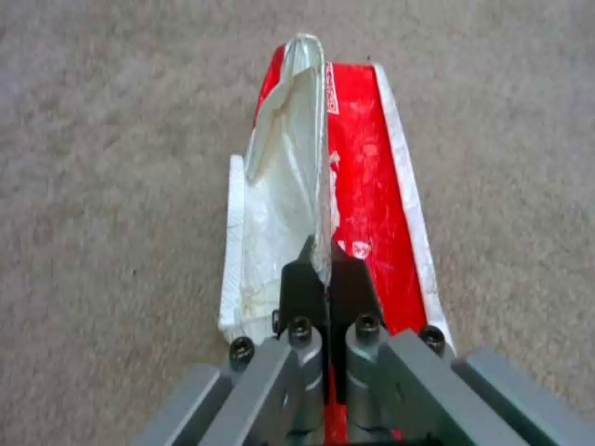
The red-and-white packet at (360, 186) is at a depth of 16.0 cm.
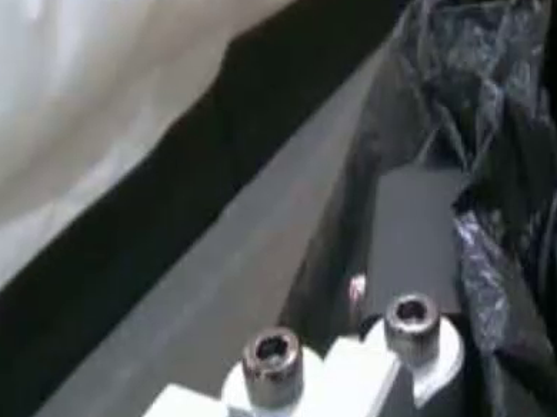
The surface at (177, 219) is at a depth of 57.9 cm.
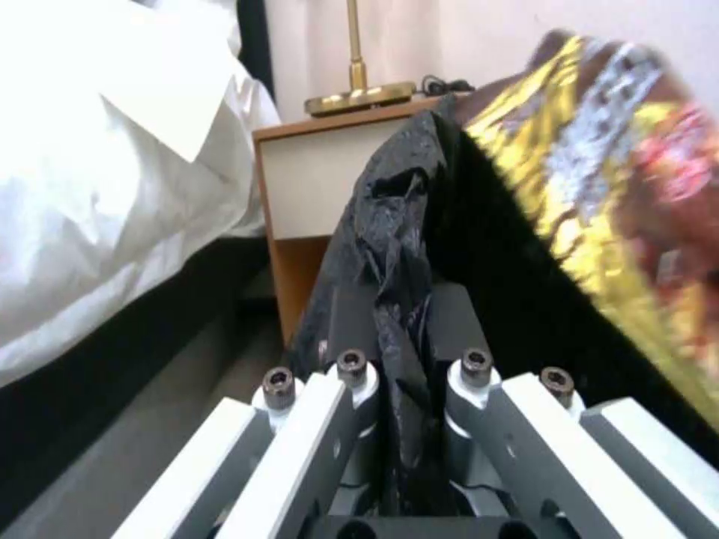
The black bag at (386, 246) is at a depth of 11.9 cm.
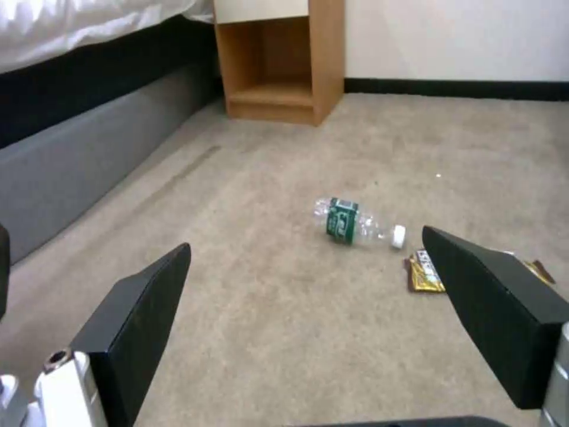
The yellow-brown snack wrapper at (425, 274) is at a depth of 50.3 cm.
